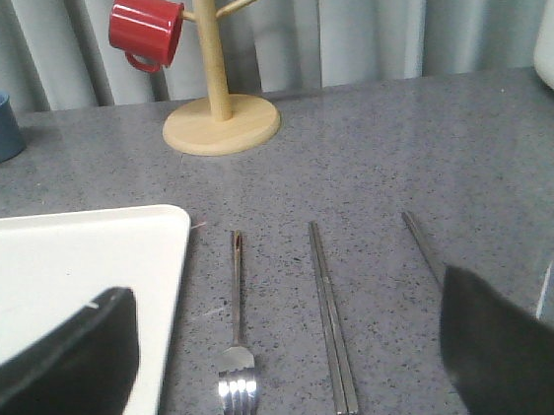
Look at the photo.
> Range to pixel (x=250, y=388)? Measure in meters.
about 0.319 meters
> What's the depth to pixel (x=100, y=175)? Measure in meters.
about 0.548 meters
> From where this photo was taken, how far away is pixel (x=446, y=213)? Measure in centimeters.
about 44.8 centimeters
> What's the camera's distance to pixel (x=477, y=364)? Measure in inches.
about 3.9 inches
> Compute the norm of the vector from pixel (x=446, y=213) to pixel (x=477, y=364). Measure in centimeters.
about 36.9 centimeters
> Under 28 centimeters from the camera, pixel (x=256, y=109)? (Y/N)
N
